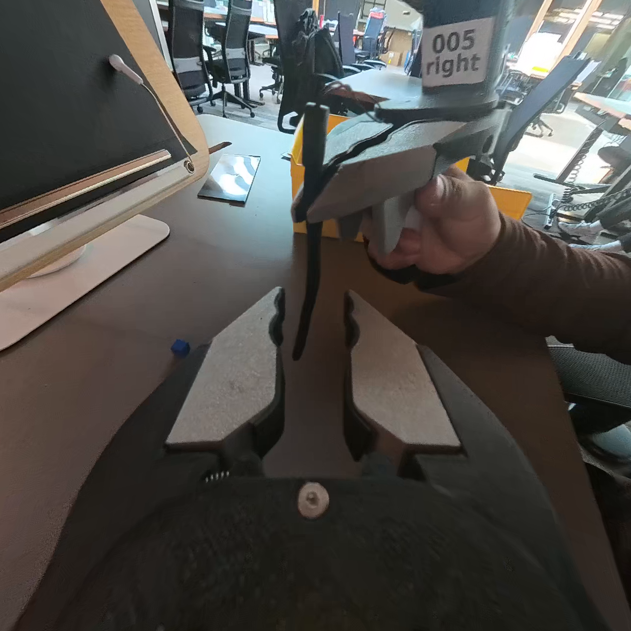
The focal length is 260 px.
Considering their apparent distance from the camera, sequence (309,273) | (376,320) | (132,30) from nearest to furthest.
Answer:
1. (376,320)
2. (309,273)
3. (132,30)

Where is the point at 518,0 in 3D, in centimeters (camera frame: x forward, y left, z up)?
(392.3, -301.2, 466.3)

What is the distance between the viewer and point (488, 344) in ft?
0.91

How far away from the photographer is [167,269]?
0.963 ft

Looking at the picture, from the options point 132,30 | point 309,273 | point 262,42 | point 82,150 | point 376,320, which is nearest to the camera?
point 376,320

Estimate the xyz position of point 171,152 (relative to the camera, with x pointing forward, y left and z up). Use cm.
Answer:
(26.5, 14.4, 16.3)

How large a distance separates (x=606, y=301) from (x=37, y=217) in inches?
18.20

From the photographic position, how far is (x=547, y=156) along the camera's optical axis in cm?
382.3

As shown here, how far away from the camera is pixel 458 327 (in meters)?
0.29

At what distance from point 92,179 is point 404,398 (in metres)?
0.27

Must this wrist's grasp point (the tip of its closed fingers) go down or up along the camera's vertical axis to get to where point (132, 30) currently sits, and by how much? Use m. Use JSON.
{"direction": "up", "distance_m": 0.249}

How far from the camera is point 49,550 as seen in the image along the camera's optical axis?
141mm

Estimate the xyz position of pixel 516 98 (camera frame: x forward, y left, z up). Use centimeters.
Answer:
(431.1, -327.2, 352.9)

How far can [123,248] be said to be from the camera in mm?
303

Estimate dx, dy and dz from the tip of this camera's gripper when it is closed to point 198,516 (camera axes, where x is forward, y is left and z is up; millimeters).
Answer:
(-105, 21, -51)

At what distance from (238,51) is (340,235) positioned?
416.4cm

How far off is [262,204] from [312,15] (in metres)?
2.08

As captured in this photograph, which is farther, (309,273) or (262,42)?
(262,42)

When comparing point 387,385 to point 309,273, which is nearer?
point 387,385

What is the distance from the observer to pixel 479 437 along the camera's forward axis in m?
0.07

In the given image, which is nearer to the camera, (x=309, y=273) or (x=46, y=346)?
(x=309, y=273)

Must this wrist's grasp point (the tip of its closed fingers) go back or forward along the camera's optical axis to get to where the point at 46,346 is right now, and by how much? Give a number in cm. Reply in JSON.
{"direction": "forward", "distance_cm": 6.4}

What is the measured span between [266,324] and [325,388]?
0.14 meters

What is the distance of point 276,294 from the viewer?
0.407ft

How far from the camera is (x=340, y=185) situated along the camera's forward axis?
0.11 meters

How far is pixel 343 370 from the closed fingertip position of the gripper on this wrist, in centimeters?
10.9

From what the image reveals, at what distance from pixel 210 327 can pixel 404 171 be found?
0.21 metres
